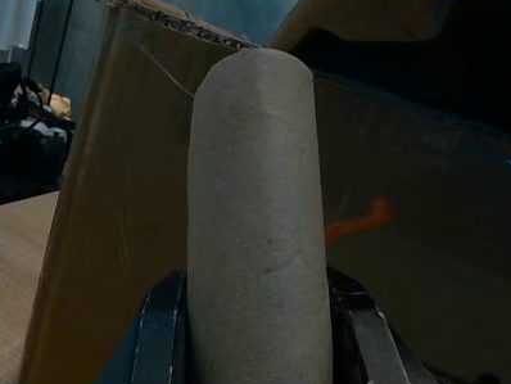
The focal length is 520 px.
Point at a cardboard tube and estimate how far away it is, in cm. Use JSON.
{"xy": [259, 298], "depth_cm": 7.5}
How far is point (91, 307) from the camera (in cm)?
22.8
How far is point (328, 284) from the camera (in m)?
0.087
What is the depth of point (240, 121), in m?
0.091
